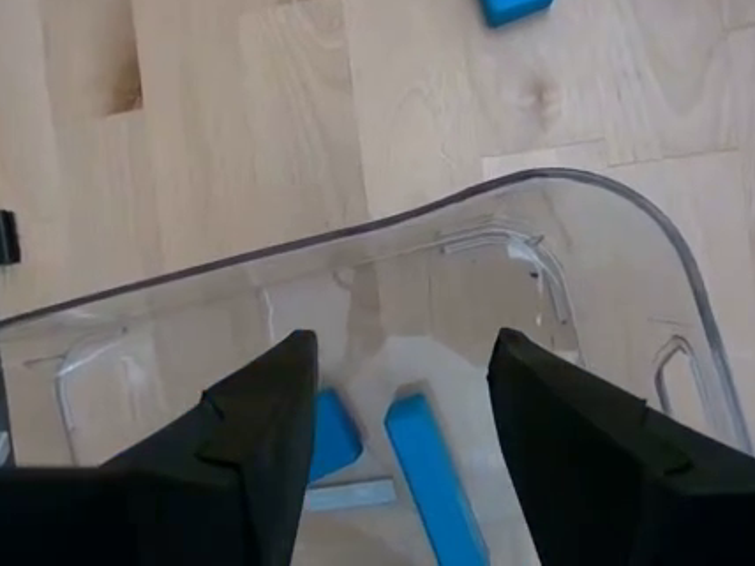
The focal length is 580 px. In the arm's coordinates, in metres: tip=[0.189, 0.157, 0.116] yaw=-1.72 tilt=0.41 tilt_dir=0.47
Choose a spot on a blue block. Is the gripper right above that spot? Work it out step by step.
Blue block: pixel (420, 450)
Spot straight below the gripper: (461, 287)
Offset right in the picture: about -0.012 m
Offset up in the picture: about -0.058 m
Picture right, in the arm's axes = (cos(yaw), sin(yaw)) = (cos(-1.72), sin(-1.72)) = (-0.149, -0.989)
Picture up, in the arm's axes = (-sin(yaw), cos(yaw)) = (0.989, -0.149)
Move = offset right * picture right + offset up * picture up = -0.012 * (-0.149, -0.989) + (-0.058) * (0.989, -0.149) = (-0.056, 0.021) m
Target = tip + move = (0.189, 0.157) + (-0.056, 0.021) = (0.133, 0.178) m
Distance to move = sqrt((-0.056)^2 + 0.021^2) = 0.060 m
Lined up (within 0.02 m)? 0.060 >= 0.02, so no
